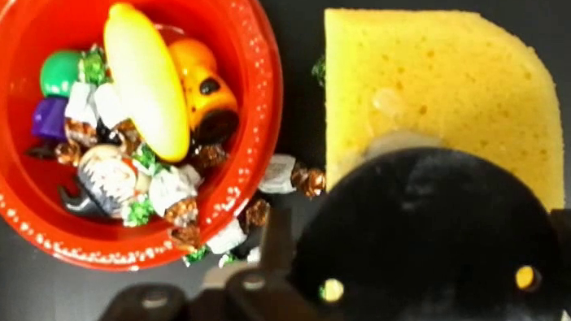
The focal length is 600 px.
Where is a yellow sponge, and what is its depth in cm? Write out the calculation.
Pixel: (436, 75)
Edge pixels: (326, 107), (559, 110)
Apparent span = sqrt((559 - 326)^2 + (110 - 107)^2) = 233 px
Actual span: about 6.5 cm
Depth = focal length * actual span / apparent span = 600 * 6.5 / 233 = 16.7 cm
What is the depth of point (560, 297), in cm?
14.6
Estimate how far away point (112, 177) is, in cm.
30.3
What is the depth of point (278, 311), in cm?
10.8
